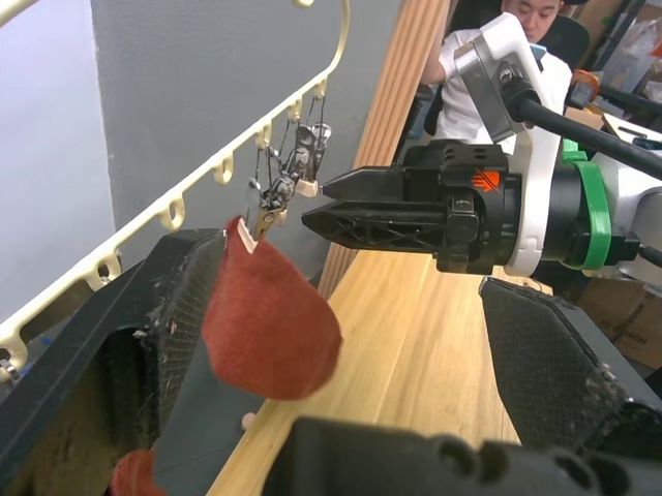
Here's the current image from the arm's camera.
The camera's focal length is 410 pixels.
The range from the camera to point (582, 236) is 191 mm.
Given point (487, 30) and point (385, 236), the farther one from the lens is point (385, 236).
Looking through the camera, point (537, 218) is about 192 mm away.
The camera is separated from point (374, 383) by 429 mm.
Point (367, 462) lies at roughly 52 mm from the camera.
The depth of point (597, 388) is 66 mm.
